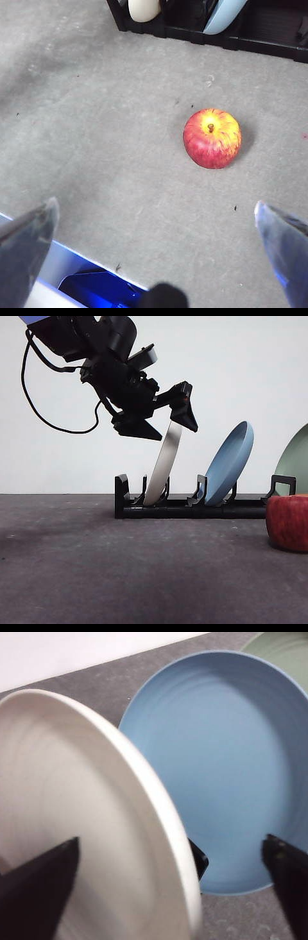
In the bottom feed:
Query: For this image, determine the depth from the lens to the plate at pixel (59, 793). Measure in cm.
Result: 19.5 centimetres.
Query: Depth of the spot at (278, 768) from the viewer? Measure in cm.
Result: 22.2 centimetres.
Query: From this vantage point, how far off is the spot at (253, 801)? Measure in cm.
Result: 23.8 centimetres.
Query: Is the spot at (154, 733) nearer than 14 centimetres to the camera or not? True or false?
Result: False.
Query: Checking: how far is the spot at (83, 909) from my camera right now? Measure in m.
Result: 0.092 metres.
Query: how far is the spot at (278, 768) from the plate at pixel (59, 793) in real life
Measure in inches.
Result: 6.4 inches.
